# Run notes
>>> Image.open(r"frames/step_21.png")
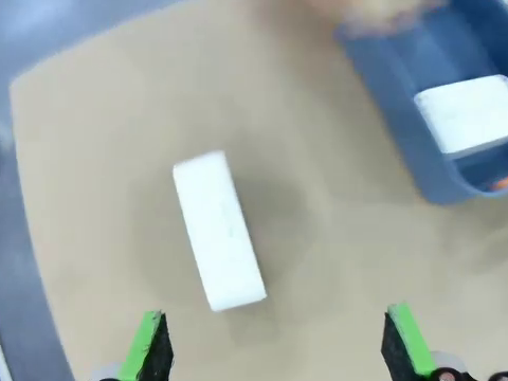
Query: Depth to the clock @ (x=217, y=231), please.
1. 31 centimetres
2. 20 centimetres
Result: 1.
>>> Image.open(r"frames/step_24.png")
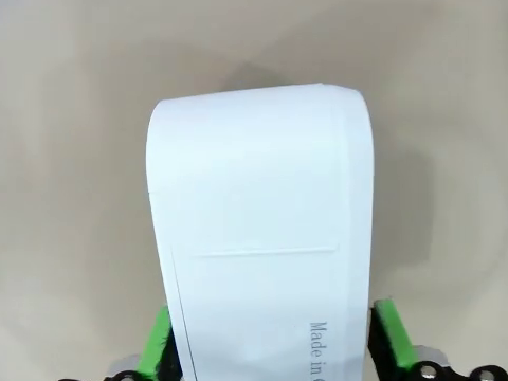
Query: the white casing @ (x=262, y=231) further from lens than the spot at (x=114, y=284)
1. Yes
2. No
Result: 2.
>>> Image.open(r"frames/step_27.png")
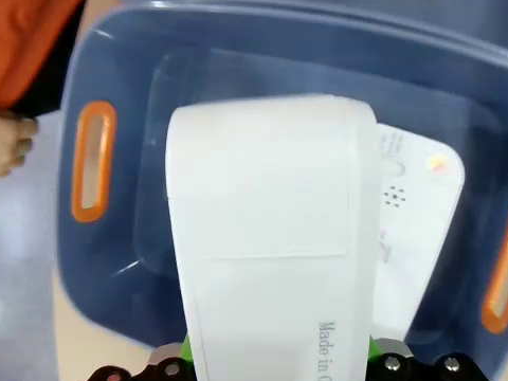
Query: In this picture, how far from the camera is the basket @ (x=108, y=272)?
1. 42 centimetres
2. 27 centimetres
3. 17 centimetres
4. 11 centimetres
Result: 2.
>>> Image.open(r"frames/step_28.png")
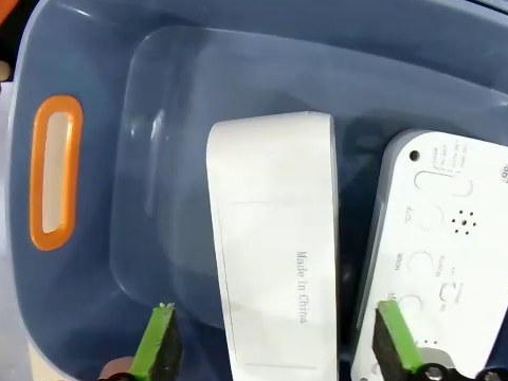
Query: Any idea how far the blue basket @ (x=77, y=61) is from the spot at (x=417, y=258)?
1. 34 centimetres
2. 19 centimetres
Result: 2.
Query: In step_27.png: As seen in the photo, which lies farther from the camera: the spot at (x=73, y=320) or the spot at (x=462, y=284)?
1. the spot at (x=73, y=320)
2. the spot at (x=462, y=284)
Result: 1.
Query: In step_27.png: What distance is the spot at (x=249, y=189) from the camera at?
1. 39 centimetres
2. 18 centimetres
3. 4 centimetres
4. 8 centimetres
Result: 4.
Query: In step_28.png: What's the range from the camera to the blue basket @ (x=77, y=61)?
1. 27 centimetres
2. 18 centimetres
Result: 2.
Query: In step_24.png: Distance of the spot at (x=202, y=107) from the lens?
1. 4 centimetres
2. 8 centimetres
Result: 2.
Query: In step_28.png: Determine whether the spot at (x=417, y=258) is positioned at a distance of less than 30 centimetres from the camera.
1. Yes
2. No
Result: 1.
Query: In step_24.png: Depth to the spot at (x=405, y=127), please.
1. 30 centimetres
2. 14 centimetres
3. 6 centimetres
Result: 2.
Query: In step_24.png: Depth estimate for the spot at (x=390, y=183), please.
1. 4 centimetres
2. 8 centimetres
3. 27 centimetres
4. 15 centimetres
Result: 4.
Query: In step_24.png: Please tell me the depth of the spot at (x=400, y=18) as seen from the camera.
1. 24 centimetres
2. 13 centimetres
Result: 2.
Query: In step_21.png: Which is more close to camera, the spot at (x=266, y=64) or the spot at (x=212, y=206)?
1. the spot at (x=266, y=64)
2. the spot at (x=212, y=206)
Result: 2.
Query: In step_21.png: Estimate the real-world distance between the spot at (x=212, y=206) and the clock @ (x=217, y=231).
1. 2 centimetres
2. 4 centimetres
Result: 1.
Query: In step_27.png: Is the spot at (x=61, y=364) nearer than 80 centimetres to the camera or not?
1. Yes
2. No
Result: 1.
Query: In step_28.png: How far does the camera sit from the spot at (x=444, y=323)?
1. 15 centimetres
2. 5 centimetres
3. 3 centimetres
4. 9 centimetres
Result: 1.
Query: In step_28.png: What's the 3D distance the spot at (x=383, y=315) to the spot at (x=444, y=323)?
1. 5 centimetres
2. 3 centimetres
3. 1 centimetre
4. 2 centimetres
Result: 1.
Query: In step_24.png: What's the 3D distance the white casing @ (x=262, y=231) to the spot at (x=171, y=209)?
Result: 2 centimetres
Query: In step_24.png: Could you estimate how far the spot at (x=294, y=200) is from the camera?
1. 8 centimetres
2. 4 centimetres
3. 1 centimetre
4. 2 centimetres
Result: 1.
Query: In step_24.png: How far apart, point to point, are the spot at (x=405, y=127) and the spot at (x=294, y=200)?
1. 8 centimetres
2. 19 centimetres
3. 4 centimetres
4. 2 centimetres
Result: 1.
